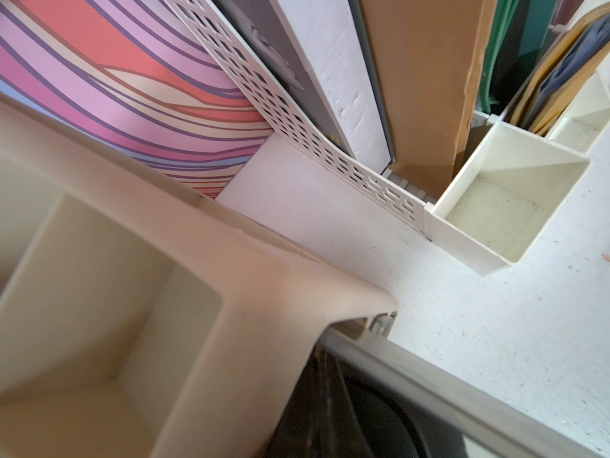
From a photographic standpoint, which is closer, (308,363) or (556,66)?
(308,363)

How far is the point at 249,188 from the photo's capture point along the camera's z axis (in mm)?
393

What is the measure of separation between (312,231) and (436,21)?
239 mm

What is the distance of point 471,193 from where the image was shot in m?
0.259

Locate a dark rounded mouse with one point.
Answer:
(376, 416)

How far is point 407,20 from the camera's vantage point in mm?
137

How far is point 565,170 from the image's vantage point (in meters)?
0.178

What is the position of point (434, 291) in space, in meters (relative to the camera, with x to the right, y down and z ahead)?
(0.133, 0.059, 0.258)

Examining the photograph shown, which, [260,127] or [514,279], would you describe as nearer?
[514,279]

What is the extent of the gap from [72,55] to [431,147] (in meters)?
0.340

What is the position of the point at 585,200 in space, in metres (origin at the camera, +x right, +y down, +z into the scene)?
(0.257, -0.024, 0.222)

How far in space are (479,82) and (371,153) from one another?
120 millimetres

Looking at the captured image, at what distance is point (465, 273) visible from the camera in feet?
0.819

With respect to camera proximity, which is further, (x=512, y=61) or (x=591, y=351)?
(x=591, y=351)

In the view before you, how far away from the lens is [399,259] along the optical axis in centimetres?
27.9

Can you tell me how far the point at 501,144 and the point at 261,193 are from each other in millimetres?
288

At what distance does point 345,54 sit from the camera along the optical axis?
0.166 m

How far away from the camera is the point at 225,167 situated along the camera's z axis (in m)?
0.413
